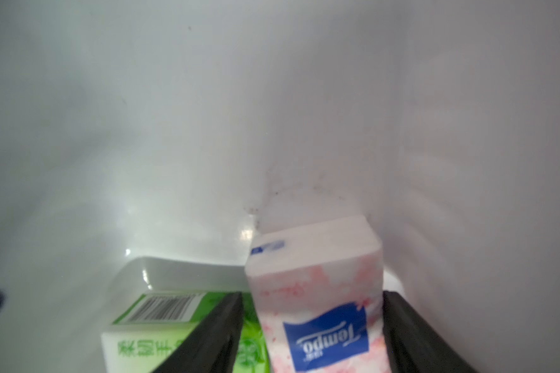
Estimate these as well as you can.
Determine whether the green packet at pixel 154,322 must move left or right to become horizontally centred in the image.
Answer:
right
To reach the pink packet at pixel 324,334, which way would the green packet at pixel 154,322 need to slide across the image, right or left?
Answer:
right
